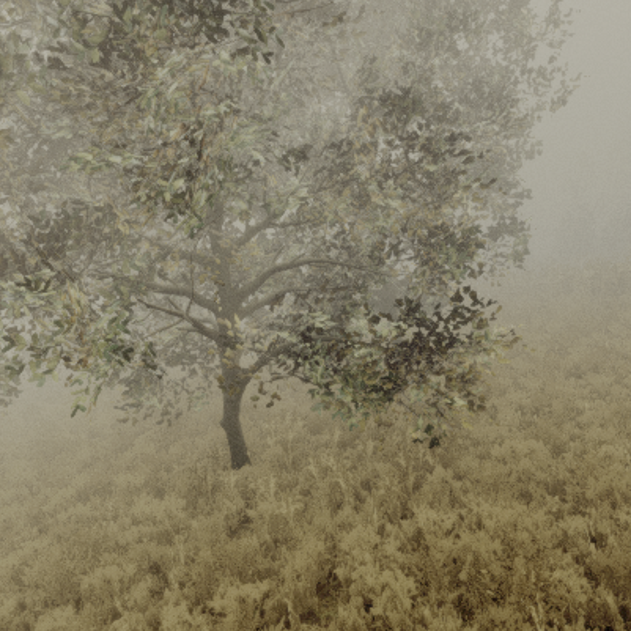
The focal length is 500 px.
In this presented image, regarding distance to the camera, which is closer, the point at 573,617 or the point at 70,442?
the point at 573,617

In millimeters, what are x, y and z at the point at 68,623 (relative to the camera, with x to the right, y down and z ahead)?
(-2871, 3586, 5883)

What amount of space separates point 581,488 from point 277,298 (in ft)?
16.9

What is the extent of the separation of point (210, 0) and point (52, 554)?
21.7 feet

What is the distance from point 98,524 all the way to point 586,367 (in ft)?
37.2

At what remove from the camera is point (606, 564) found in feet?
15.5

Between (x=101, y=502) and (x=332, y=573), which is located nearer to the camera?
(x=332, y=573)

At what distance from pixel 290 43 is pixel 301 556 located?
885 centimetres

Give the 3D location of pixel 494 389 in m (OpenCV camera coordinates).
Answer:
(4.18, 1.72, 11.73)

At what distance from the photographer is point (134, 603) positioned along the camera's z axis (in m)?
5.91

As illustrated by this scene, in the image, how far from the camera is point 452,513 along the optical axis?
6869 millimetres

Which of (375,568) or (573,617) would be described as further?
(375,568)

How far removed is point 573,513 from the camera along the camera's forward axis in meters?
6.66

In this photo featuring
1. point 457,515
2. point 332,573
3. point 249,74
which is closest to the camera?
point 249,74

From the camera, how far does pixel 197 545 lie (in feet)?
22.2

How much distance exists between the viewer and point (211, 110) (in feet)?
16.3

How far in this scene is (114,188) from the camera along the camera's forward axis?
32.9ft

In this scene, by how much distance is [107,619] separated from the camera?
19.3 ft

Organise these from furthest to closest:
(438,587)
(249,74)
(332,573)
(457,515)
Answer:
(457,515), (332,573), (438,587), (249,74)

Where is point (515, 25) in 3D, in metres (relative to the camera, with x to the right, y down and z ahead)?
(4.76, -6.90, 11.94)

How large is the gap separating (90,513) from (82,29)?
23.8ft

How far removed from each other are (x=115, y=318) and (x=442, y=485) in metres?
5.17

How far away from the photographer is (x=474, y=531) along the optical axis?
6.43 m
